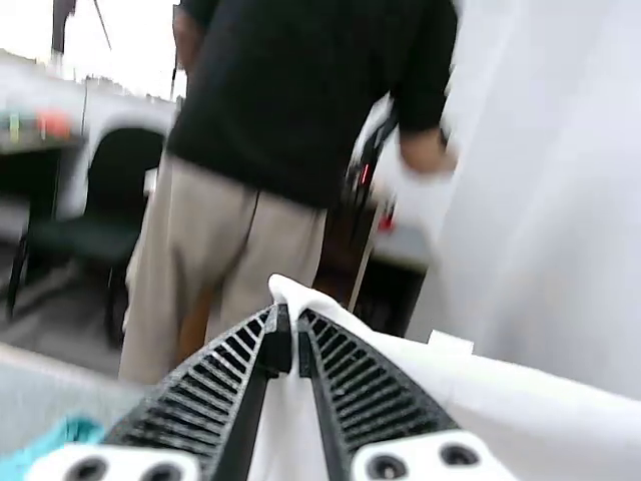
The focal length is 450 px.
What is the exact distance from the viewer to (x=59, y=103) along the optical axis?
2166mm

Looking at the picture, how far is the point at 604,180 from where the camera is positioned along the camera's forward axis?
0.84 meters

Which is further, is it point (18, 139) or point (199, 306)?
point (18, 139)

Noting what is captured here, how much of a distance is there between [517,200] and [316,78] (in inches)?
25.22

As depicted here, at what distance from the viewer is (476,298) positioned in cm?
116.6

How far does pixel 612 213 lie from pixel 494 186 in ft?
1.23

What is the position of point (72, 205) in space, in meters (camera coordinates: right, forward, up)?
(-1.168, 2.266, 0.147)

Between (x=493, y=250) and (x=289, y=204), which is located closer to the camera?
(x=289, y=204)

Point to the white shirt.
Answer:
(501, 392)

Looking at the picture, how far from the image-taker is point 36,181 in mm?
2108

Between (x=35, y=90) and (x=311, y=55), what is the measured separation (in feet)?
6.65

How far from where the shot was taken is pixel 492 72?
4.142ft

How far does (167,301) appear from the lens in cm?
80.3

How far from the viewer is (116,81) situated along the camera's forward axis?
2.18m

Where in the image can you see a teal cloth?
(50, 441)

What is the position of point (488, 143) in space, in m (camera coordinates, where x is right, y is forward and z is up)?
(0.482, 1.224, 0.246)

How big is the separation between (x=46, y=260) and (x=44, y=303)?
43.4 centimetres

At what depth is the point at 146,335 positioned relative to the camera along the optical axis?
0.82 m

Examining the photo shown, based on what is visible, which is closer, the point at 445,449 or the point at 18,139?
the point at 445,449
